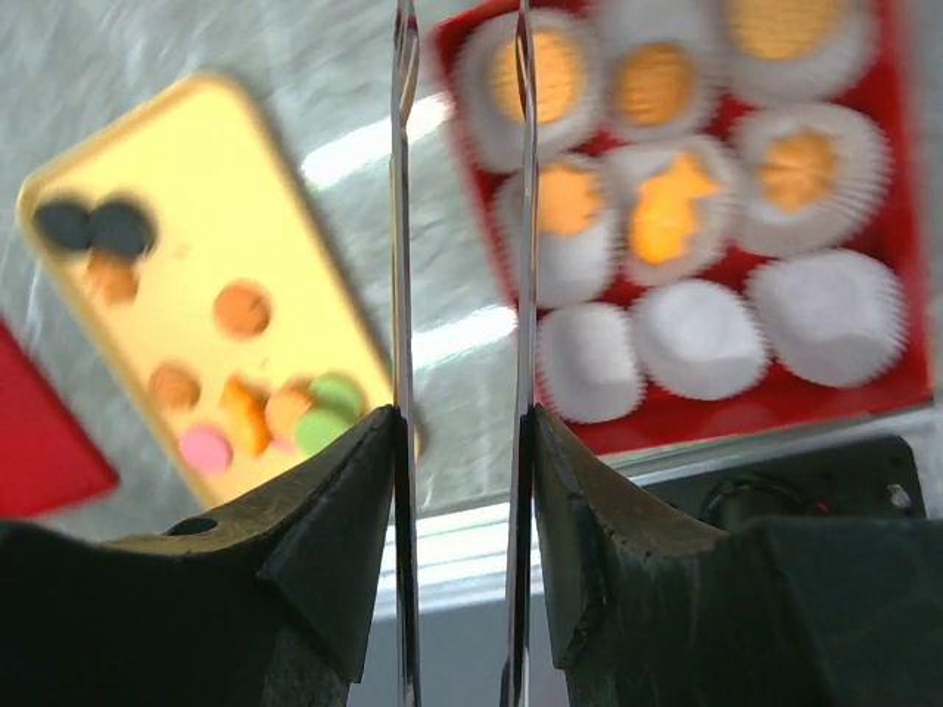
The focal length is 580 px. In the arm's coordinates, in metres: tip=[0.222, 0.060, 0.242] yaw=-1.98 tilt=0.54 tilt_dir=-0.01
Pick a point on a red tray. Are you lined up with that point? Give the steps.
Red tray: pixel (784, 401)
Spot straight below the gripper: (563, 245)
Error right in the image ≈ 0.134 m
Error up in the image ≈ -0.079 m
Image right, in the arm's axes = (cos(yaw), sin(yaw)) = (cos(-1.98), sin(-1.98)) = (-0.398, -0.917)
Image up, in the arm's axes = (-sin(yaw), cos(yaw)) = (0.917, -0.398)
Move = error right * image right + error up * image up = 0.134 * (-0.398, -0.917) + (-0.079) * (0.917, -0.398) = (-0.126, -0.091) m
New position = tip + move = (0.222, 0.060) + (-0.126, -0.091) = (0.096, -0.031) m
Distance to move = sqrt((-0.126)^2 + (-0.091)^2) = 0.155 m
Lined up (within 0.02 m)? 0.155 >= 0.02, so no
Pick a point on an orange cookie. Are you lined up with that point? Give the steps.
Orange cookie: pixel (557, 62)
Spot straight below the gripper: (563, 245)
Error right in the image ≈ -0.007 m
Error up in the image ≈ 0.101 m
Image right, in the arm's axes = (cos(yaw), sin(yaw)) = (cos(-1.98), sin(-1.98)) = (-0.398, -0.917)
Image up, in the arm's axes = (-sin(yaw), cos(yaw)) = (0.917, -0.398)
Move = error right * image right + error up * image up = -0.007 * (-0.398, -0.917) + 0.101 * (0.917, -0.398) = (0.095, -0.034) m
New position = tip + move = (0.222, 0.060) + (0.095, -0.034) = (0.317, 0.026) m
Distance to move = sqrt(0.095^2 + (-0.034)^2) = 0.101 m
Lined up (within 0.02 m)? 0.101 >= 0.02, so no
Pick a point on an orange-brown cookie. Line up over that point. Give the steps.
Orange-brown cookie: pixel (240, 308)
Spot straight below the gripper: (563, 245)
Error right in the image ≈ -0.230 m
Error up in the image ≈ -0.054 m
Image right, in the arm's axes = (cos(yaw), sin(yaw)) = (cos(-1.98), sin(-1.98)) = (-0.398, -0.917)
Image up, in the arm's axes = (-sin(yaw), cos(yaw)) = (0.917, -0.398)
Move = error right * image right + error up * image up = -0.230 * (-0.398, -0.917) + (-0.054) * (0.917, -0.398) = (0.042, 0.232) m
New position = tip + move = (0.222, 0.060) + (0.042, 0.232) = (0.264, 0.292) m
Distance to move = sqrt(0.042^2 + 0.232^2) = 0.236 m
Lined up to begin with (within 0.02 m)? 0.236 >= 0.02, so no
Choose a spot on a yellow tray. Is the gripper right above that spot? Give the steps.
Yellow tray: pixel (198, 155)
Spot straight below the gripper: (563, 245)
Error right in the image ≈ -0.248 m
Error up in the image ≈ 0.052 m
Image right, in the arm's axes = (cos(yaw), sin(yaw)) = (cos(-1.98), sin(-1.98)) = (-0.398, -0.917)
Image up, in the arm's axes = (-sin(yaw), cos(yaw)) = (0.917, -0.398)
Move = error right * image right + error up * image up = -0.248 * (-0.398, -0.917) + 0.052 * (0.917, -0.398) = (0.146, 0.207) m
New position = tip + move = (0.222, 0.060) + (0.146, 0.207) = (0.368, 0.267) m
Distance to move = sqrt(0.146^2 + 0.207^2) = 0.253 m
Lined up (within 0.02 m)? 0.253 >= 0.02, so no
